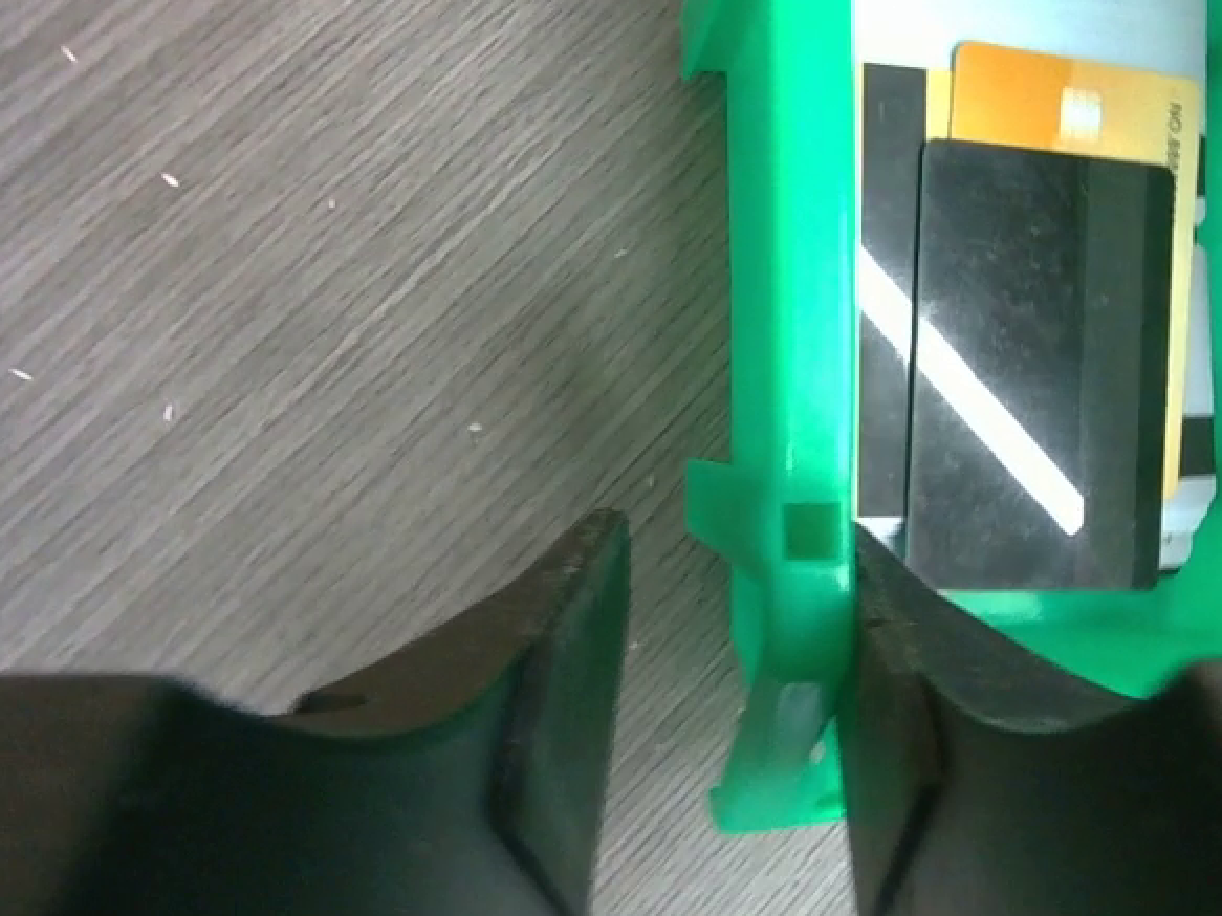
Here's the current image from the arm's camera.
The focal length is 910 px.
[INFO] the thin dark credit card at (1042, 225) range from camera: 18 centimeters.
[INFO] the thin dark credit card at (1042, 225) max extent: 9 centimeters.
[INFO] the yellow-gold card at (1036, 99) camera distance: 18 centimeters.
